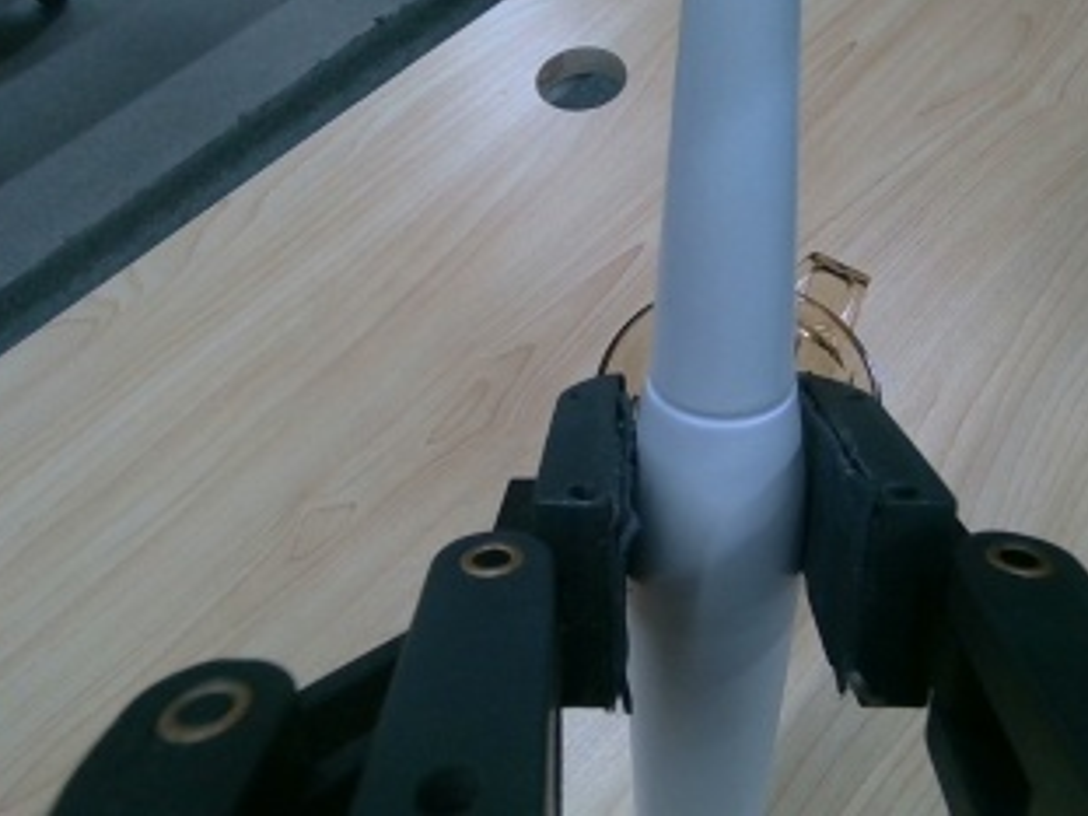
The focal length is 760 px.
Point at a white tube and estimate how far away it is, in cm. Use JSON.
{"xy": [711, 597], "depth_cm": 9.6}
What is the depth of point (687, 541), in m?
0.093
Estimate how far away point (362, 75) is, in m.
1.298
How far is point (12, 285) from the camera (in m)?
1.136
